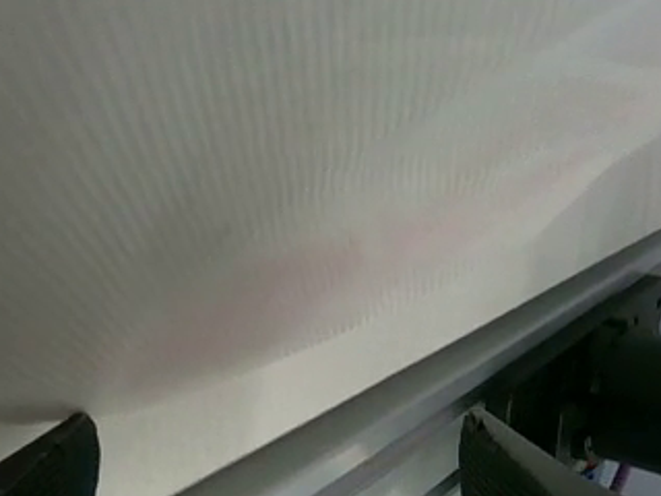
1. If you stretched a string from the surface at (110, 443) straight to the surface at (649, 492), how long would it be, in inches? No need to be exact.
~15 in
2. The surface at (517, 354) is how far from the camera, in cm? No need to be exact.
~33 cm
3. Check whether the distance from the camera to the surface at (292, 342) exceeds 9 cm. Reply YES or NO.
YES
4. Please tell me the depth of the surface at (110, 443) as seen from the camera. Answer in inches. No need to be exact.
~6 in
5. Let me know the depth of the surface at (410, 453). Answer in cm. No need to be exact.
~27 cm
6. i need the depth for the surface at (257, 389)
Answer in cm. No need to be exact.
~20 cm
